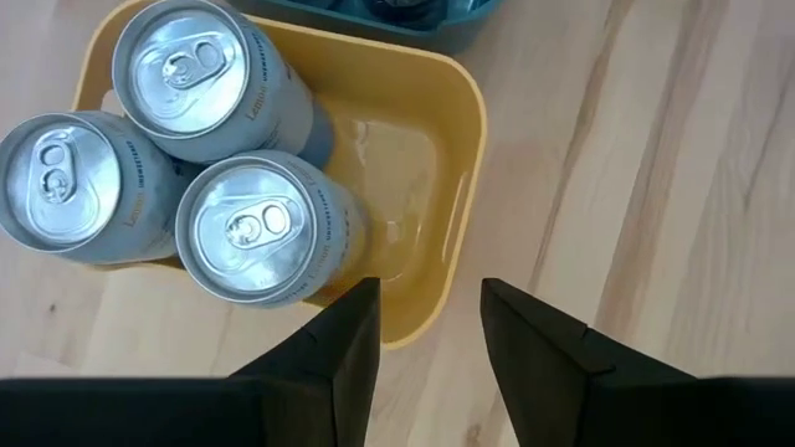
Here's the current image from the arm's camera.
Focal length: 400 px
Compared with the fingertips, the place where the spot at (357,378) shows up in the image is lower.
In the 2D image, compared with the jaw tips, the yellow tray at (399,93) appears higher.
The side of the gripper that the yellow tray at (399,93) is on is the left.
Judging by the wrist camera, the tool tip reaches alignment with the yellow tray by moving up.
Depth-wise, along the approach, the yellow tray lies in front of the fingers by 152 millimetres.
